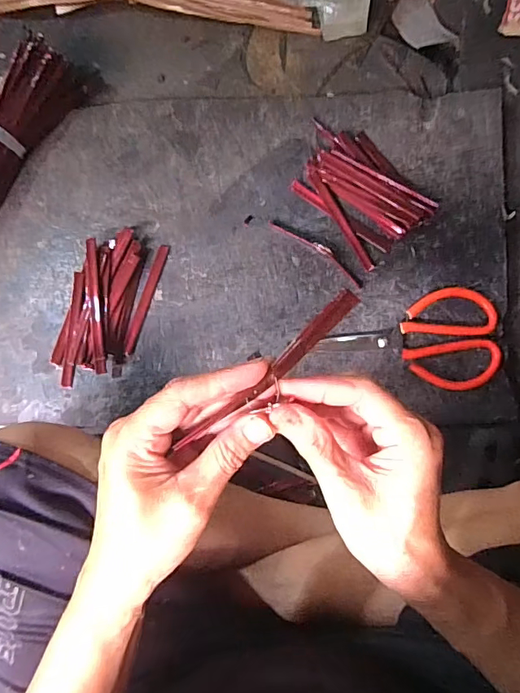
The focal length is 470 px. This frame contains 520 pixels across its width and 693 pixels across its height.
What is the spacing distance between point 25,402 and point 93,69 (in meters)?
0.470

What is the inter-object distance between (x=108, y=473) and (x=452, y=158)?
1.761ft

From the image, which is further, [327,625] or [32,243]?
[32,243]

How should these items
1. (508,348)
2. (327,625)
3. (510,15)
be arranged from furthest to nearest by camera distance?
(510,15) → (508,348) → (327,625)

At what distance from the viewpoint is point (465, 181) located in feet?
1.865

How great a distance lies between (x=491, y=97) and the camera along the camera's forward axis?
0.566 metres

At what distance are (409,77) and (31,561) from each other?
690 mm

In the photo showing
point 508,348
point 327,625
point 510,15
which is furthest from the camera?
point 510,15

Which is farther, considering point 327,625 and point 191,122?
point 191,122

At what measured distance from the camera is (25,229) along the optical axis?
63.3cm

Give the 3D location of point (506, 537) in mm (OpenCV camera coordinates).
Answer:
(202, 156, 381)

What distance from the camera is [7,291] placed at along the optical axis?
62.0 cm

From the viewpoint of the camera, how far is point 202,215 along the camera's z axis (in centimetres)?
60.6

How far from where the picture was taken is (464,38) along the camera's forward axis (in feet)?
2.043

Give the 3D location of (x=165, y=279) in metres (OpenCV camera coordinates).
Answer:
(-0.119, -0.084, 0.602)

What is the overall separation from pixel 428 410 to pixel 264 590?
0.269m

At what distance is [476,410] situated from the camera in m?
0.541

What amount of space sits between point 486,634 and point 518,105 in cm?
61.1

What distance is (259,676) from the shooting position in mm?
368

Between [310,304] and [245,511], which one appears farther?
[310,304]

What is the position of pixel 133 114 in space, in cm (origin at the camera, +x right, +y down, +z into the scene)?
(-16.5, -30.4, 62.9)

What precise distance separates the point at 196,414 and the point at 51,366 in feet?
1.290

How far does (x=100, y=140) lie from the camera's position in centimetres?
62.9
